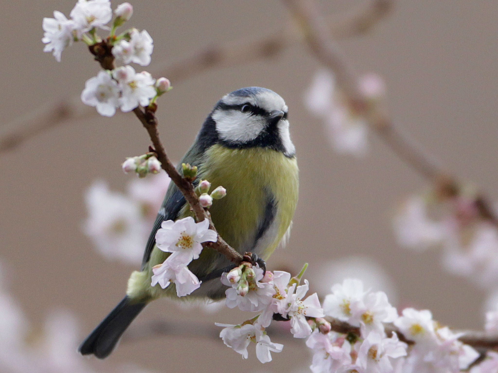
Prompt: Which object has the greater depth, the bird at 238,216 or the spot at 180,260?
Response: the bird at 238,216

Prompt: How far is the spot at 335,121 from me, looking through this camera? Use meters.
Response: 0.423 meters

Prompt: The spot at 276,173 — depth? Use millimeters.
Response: 317 millimeters

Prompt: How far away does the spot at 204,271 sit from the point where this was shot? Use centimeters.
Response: 31.3 centimeters

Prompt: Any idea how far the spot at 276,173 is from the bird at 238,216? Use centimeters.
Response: 2.4 centimeters

